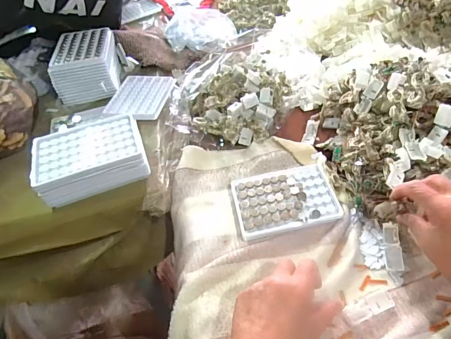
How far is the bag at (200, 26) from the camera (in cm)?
80.3
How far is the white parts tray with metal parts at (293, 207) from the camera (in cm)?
46.6
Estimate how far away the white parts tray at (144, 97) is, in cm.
60.7
